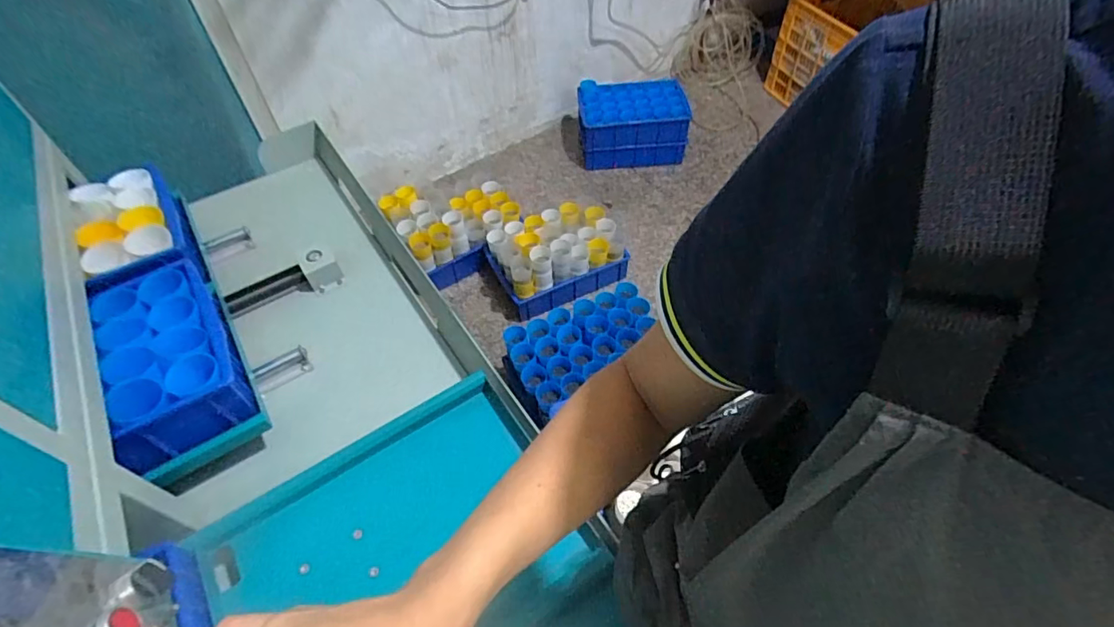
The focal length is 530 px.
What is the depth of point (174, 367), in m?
0.704
